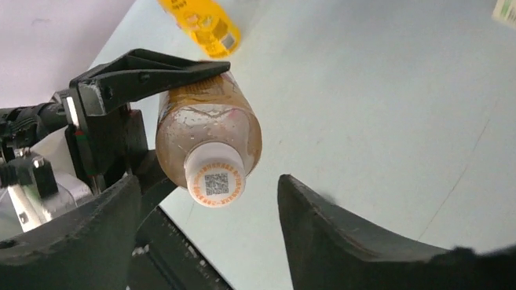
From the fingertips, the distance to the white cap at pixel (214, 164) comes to 15 millimeters.
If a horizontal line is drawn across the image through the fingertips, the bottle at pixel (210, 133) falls above it.
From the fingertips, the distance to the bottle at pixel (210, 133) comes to 41 millimeters.
